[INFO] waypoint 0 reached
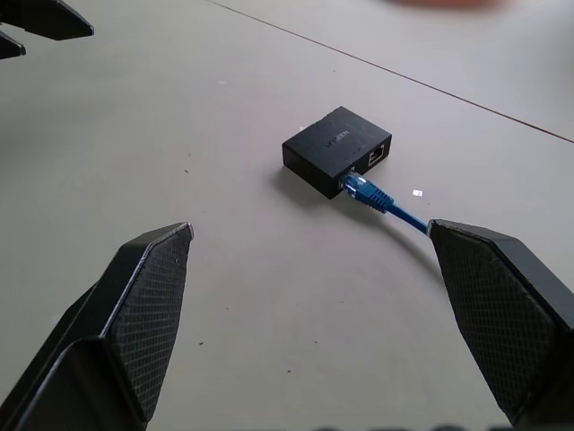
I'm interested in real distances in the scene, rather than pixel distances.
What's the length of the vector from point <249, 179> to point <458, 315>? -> 167 mm
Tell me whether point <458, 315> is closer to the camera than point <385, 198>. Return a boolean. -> True
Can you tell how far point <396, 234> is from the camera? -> 196 mm
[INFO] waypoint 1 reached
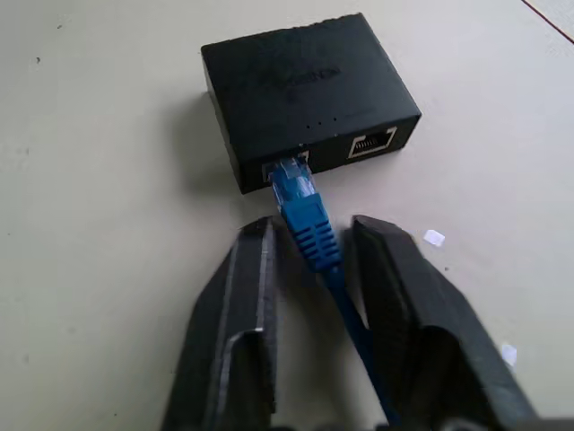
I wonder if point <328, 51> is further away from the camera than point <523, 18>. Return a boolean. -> False
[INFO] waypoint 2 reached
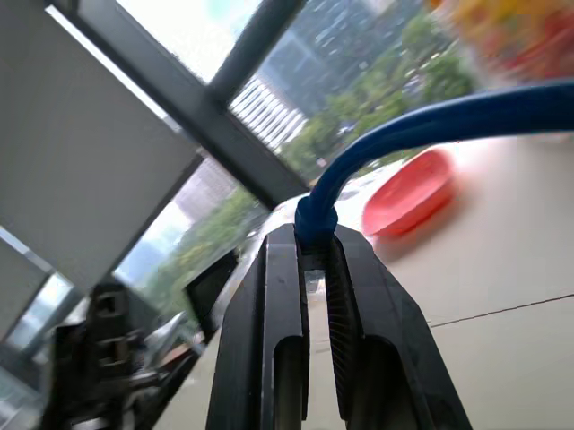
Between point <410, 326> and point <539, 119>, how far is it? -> 38 mm
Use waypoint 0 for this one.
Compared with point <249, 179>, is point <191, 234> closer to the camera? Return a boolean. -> True
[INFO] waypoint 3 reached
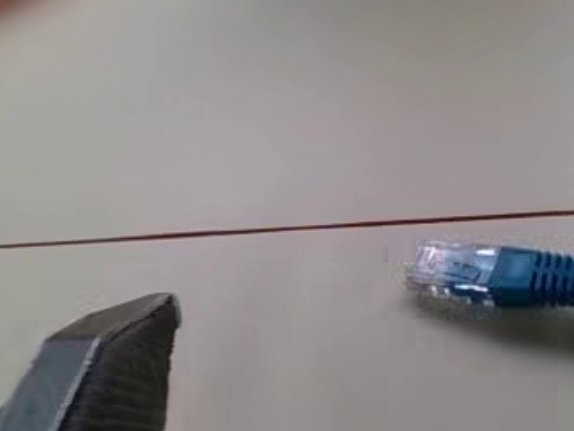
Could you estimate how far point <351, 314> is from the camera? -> 168 mm
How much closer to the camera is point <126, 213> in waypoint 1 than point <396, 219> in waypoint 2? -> 421 mm
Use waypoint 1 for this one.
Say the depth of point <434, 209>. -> 110 mm
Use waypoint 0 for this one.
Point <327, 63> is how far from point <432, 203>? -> 172 mm
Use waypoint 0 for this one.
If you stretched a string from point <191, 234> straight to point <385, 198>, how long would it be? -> 128 mm
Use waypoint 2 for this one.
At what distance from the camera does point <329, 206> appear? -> 79 mm
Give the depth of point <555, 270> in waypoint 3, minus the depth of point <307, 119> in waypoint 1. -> 43 mm
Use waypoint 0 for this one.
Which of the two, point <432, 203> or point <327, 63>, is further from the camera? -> Point <327, 63>
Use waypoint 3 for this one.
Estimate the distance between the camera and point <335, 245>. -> 184 mm
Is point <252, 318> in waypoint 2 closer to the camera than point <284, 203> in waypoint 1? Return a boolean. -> True
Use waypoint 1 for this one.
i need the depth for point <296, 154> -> 99 mm
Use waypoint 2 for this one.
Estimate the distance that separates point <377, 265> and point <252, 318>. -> 29 mm
